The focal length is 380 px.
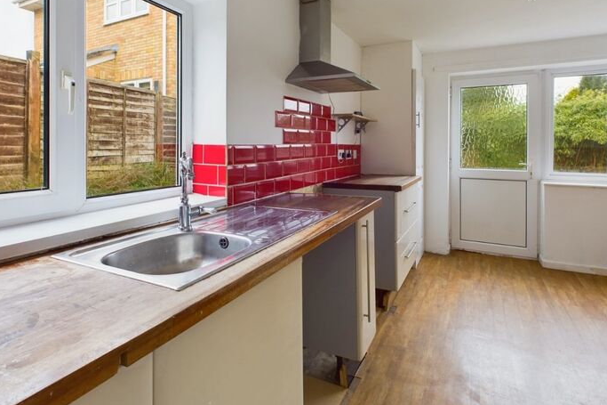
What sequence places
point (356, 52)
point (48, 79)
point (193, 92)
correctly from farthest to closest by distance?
point (356, 52) → point (193, 92) → point (48, 79)

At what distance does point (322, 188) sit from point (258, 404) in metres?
2.10

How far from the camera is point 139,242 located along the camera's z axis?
133 cm

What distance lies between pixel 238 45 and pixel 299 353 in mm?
1565

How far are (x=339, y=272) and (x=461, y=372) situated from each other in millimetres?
910

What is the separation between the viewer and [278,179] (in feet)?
8.10

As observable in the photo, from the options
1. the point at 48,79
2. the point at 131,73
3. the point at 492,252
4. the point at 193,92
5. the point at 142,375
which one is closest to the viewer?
the point at 142,375

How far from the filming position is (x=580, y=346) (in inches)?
97.3

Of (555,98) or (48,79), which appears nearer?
(48,79)

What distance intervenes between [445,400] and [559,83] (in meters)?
3.77

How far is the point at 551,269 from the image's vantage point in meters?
4.05

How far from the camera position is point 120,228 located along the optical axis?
4.71 feet

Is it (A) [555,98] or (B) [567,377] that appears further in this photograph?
(A) [555,98]

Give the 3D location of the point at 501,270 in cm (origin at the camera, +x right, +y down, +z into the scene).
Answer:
(205, 69, 402)

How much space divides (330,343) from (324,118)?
179cm

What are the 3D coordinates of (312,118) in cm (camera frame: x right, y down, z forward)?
(7, -64, 294)

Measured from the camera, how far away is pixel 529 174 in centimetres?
432

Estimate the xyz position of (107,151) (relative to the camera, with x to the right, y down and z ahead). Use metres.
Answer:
(-0.85, -0.22, 1.64)

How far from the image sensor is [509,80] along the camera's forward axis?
4.32 metres

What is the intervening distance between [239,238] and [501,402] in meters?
1.57

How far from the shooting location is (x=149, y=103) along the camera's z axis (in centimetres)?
185

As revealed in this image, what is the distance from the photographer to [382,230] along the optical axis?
2.96 metres
